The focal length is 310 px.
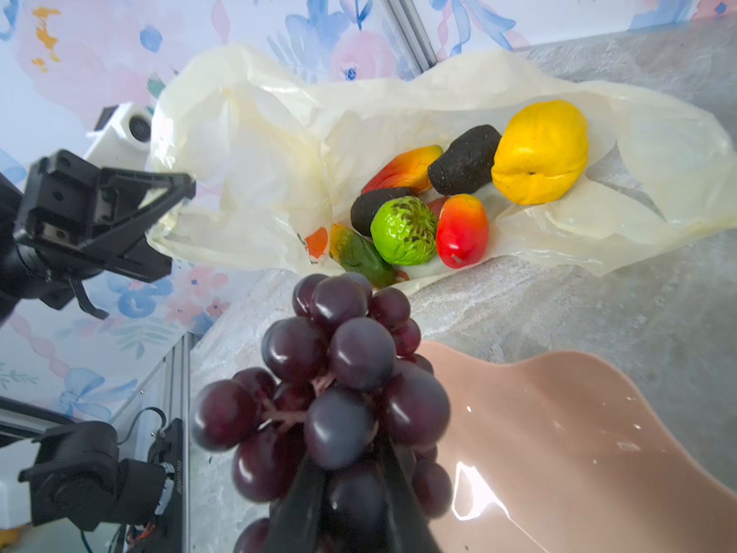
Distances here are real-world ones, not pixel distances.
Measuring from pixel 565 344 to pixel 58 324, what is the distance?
761 millimetres

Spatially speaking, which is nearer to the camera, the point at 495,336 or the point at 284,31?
the point at 495,336

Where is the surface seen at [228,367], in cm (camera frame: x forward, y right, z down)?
(48.1, -22.2, 13.5)

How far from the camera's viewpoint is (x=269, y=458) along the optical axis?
0.280 ft

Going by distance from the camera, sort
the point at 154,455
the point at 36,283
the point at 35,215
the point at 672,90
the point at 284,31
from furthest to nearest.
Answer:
the point at 284,31
the point at 154,455
the point at 672,90
the point at 36,283
the point at 35,215

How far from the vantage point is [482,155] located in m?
0.32

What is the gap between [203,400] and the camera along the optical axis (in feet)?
0.28

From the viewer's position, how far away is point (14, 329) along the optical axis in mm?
503

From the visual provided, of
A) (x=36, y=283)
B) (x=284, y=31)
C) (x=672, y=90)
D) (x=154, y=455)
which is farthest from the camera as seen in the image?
(x=284, y=31)

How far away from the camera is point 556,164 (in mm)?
253

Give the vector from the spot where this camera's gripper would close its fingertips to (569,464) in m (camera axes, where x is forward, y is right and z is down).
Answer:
(0.077, 0.112, 0.044)

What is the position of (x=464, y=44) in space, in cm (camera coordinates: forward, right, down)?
(55.2, 16.6, -38.0)

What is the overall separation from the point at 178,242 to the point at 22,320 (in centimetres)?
52.2

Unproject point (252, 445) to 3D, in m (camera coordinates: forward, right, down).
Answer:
(0.087, -0.033, 0.045)

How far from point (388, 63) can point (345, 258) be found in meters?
0.46

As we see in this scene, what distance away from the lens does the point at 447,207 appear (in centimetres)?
30.0

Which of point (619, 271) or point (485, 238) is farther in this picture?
point (485, 238)

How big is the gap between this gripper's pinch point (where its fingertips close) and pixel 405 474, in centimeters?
2.5

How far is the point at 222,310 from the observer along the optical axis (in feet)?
2.16

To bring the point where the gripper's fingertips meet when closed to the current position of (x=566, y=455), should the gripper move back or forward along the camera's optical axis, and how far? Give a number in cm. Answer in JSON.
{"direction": "forward", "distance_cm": 7.8}

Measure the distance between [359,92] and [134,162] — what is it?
21.5 centimetres

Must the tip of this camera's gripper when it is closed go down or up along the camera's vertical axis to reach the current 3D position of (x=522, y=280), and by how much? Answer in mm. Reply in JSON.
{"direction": "up", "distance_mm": 47}

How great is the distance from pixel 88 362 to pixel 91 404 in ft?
0.33

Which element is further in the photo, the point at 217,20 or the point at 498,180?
the point at 217,20

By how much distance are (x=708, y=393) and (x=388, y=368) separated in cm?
20.1

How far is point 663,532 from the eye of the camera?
0.14 meters

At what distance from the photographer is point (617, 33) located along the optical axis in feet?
1.20
